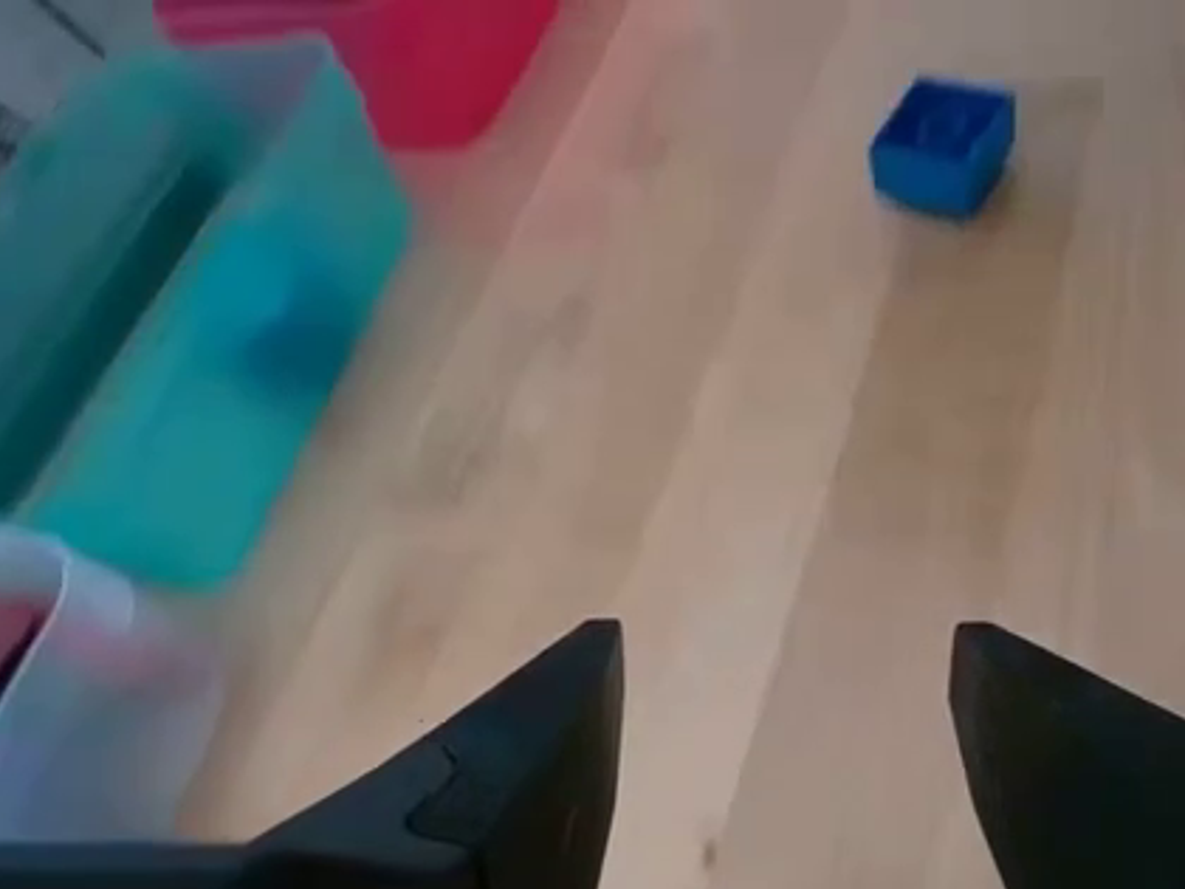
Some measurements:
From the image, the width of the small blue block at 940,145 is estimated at 3.9 cm.
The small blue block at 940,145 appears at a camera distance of 26.6 cm.
